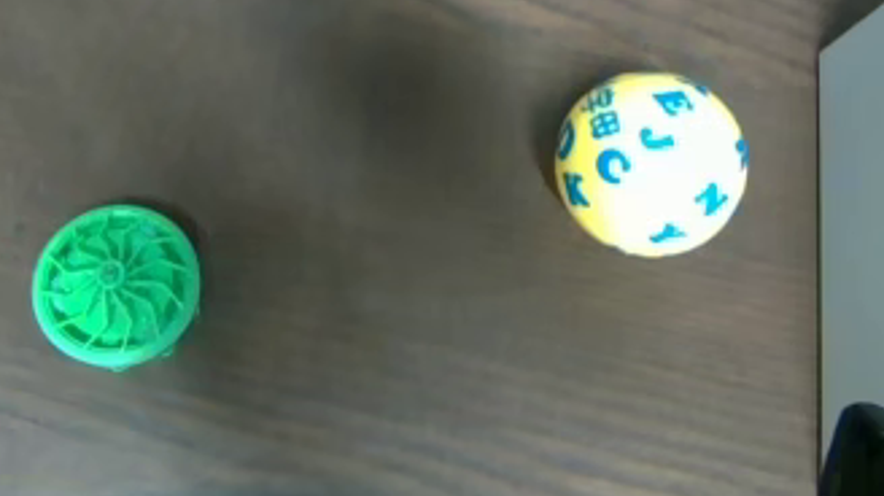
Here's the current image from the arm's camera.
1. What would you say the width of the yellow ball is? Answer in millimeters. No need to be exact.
approx. 63 millimetres
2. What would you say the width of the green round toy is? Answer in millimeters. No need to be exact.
approx. 51 millimetres
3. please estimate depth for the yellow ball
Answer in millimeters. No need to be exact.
approx. 284 millimetres
